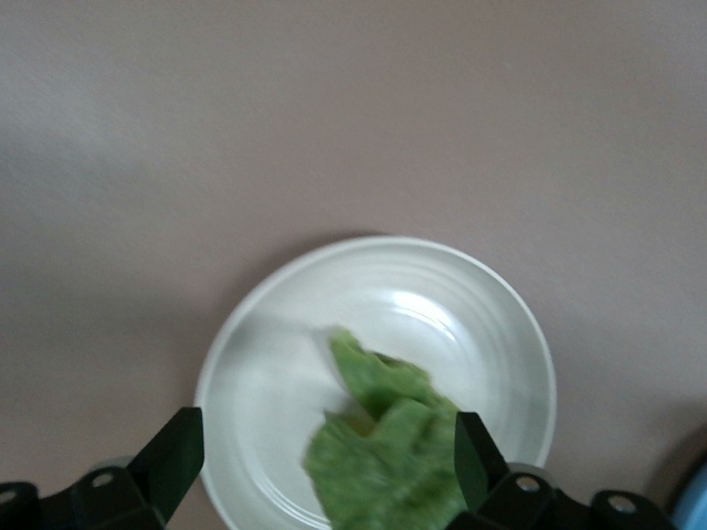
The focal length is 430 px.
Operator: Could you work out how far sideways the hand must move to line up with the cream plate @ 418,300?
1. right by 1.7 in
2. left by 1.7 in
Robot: 1. right by 1.7 in
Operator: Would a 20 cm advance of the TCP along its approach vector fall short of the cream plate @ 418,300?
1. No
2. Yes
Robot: 1. No
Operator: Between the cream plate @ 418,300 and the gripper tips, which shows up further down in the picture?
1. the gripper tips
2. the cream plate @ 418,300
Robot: 1. the gripper tips
